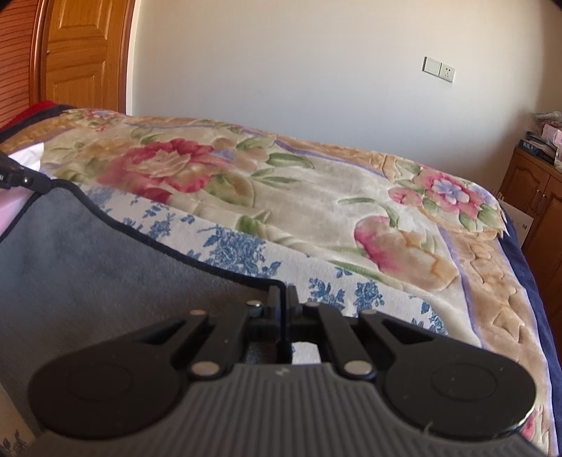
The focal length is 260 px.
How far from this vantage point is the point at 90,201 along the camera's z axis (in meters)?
0.256

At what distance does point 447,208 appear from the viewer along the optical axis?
1.557 feet

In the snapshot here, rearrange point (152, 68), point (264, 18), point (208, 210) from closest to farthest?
point (208, 210) → point (264, 18) → point (152, 68)

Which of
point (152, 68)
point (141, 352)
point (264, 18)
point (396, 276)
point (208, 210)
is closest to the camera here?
point (141, 352)

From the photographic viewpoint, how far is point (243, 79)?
125.2 cm

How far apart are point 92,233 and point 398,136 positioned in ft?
4.407

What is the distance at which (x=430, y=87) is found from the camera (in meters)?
0.994

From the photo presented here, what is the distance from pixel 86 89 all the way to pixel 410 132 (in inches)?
75.11

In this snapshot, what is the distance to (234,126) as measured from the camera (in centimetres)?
63.9

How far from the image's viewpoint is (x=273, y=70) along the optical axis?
1.186m

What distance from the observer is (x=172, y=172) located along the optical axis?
43.3cm

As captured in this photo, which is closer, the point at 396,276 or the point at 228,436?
the point at 228,436

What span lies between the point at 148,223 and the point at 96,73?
1.643 meters

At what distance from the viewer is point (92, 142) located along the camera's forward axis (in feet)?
1.691

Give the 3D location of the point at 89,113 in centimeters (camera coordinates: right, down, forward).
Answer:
(-68.1, -41.2, 64.9)

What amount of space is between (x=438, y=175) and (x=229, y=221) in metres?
0.533

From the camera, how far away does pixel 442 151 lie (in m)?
1.138

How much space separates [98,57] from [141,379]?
1872 millimetres

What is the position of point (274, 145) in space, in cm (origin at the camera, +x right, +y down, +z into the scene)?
(-2.2, -19.9, 57.9)

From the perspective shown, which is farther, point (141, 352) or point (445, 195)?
point (445, 195)

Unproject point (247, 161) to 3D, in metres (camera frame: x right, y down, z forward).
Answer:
(-0.074, -0.143, 0.514)

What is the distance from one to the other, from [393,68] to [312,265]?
48.76 inches

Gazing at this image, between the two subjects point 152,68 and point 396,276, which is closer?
point 396,276
